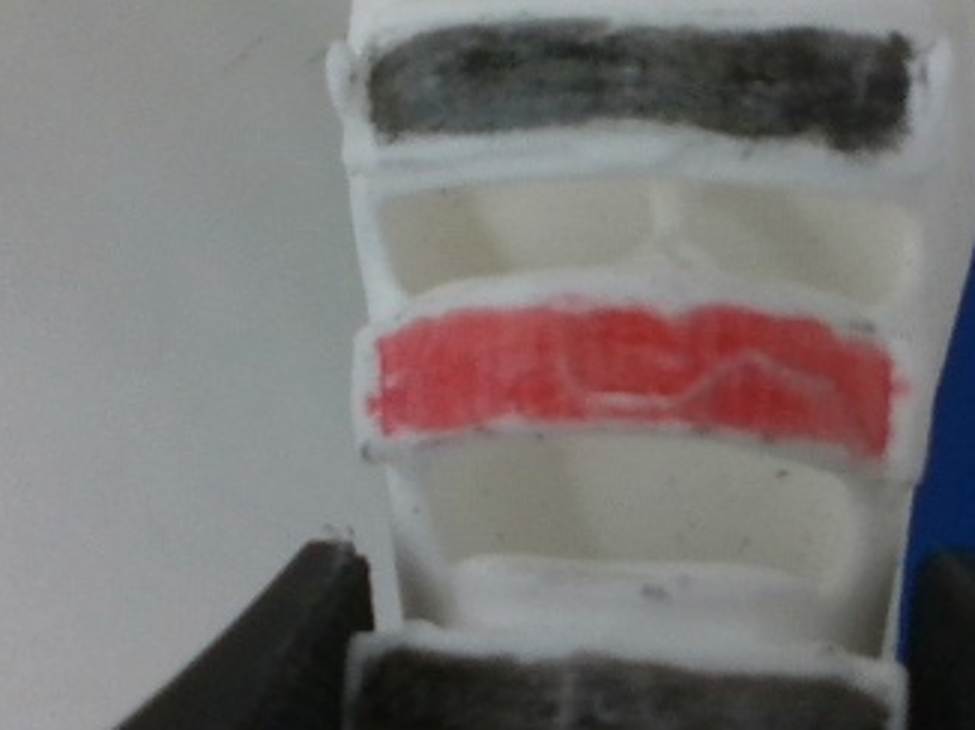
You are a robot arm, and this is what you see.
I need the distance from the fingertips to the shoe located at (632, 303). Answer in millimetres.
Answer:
42 mm.
